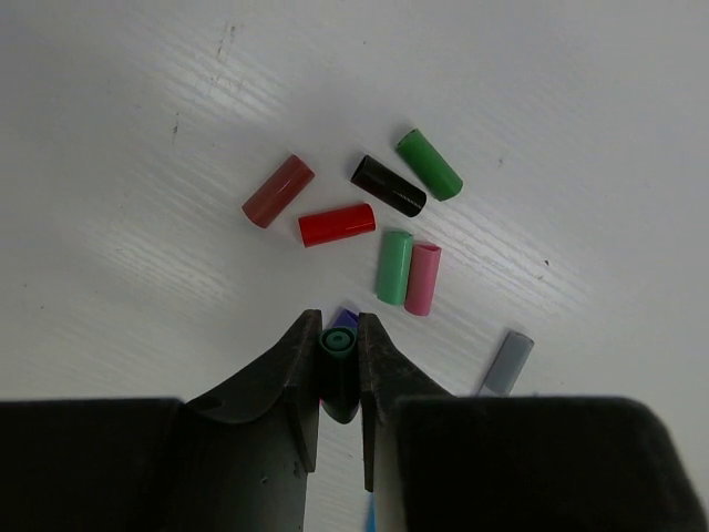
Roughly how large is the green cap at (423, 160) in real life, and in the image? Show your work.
True size ≈ 3.1 cm
Endpoints: (404, 138), (454, 195)
Size in pixels = sqrt((454 - 404)^2 + (195 - 138)^2) = 76 px
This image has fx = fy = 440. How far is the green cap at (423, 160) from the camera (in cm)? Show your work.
Distance from the camera = focal length * true size / size in pixels = 440 * 3.1 / 76 = 17.9 cm
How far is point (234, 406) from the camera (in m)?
0.071
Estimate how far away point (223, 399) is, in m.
0.075
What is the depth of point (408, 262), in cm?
18.6
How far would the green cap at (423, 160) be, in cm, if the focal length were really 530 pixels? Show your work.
Distance from the camera = focal length * true size / size in pixels = 530 * 3.1 / 76 = 21.6 cm
